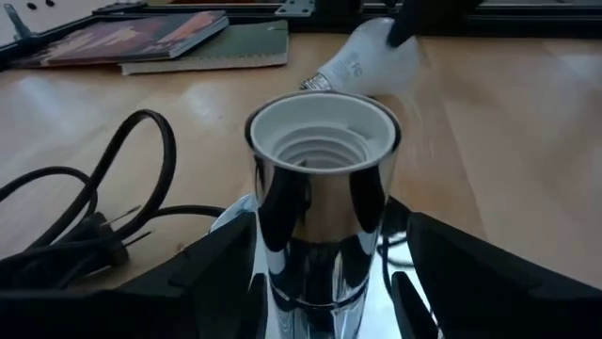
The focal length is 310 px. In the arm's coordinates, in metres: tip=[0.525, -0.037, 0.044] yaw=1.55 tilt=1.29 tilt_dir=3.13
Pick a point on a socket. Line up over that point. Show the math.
Socket: at (323, 203)
Where the gripper would land: (331, 224)
Gap right in the picture ~ -0.005 m
Gap up in the picture ~ -0.019 m (measured parallel to the ground, though from here the point appears above the landing spot)
Picture right, in the arm's axes = (cos(yaw), sin(yaw)) = (cos(1.55), sin(1.55)) = (0.021, 1.000)
Picture up, in the arm's axes = (-sin(yaw), cos(yaw)) = (-1.000, 0.021)
Move = gap right * picture right + gap up * picture up = -0.005 * (0.021, 1.000) + (-0.019) * (-1.000, 0.021) = (0.019, -0.005) m
Goal = tip + move = (0.525, -0.037) + (0.019, -0.005) = (0.544, -0.042) m
Length of the move = sqrt(0.019**2 + (-0.005)**2) = 0.01965 m
Lined up before the move (within 0.02 m)? 0.01965 < 0.02, so yes
